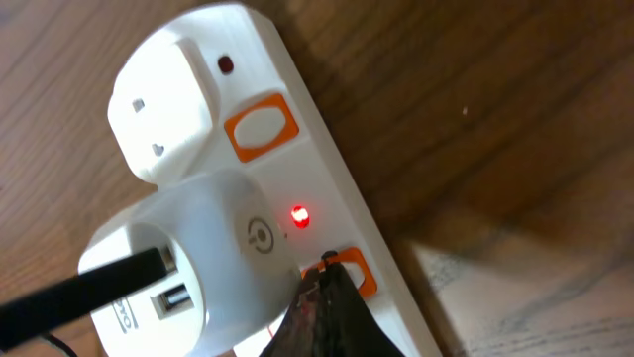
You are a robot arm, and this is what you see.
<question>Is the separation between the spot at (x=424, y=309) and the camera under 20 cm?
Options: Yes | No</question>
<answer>Yes</answer>
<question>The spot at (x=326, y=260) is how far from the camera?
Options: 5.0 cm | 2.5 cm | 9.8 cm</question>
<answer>9.8 cm</answer>
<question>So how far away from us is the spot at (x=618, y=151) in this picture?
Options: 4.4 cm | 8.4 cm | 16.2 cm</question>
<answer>8.4 cm</answer>
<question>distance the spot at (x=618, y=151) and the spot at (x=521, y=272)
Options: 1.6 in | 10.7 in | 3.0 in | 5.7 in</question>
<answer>1.6 in</answer>
